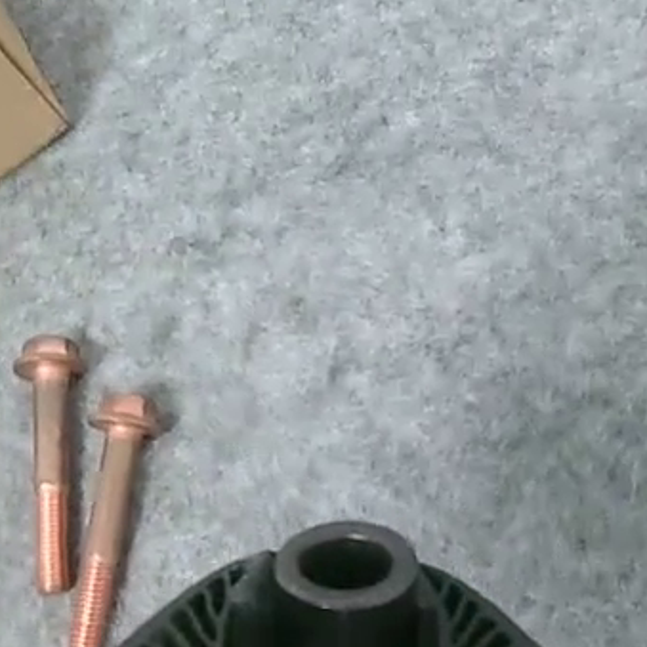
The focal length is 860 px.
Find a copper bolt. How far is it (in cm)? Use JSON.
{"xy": [52, 363], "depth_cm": 25.2}
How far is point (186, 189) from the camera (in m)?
0.279
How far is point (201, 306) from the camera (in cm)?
26.3
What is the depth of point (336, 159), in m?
0.270
